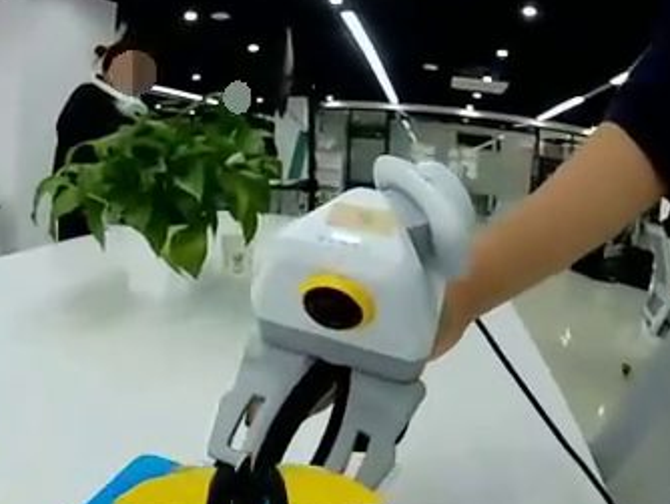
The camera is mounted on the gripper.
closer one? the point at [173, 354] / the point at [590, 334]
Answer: The point at [173, 354] is in front.
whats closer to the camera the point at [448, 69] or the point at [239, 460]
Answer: The point at [239, 460] is the nearer one.
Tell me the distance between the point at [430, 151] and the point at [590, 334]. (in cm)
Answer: Somewhere around 325 cm.
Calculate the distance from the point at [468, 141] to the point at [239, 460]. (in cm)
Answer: Roughly 585 cm in a straight line.
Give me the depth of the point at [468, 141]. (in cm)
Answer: Maybe 545 cm.
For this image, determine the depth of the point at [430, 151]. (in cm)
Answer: Somewhere near 553 cm.
